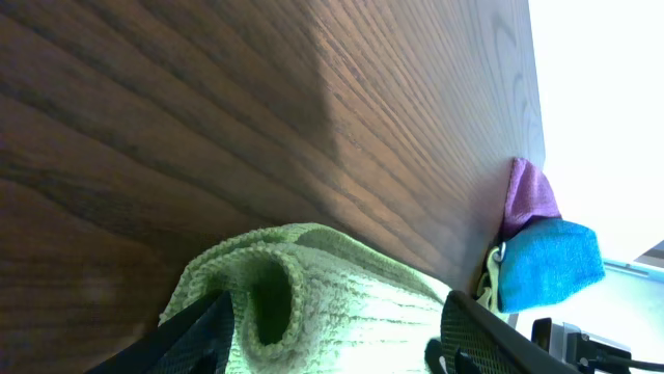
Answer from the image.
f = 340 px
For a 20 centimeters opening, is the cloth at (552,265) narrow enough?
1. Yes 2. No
1.
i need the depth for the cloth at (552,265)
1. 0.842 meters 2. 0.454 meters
2.
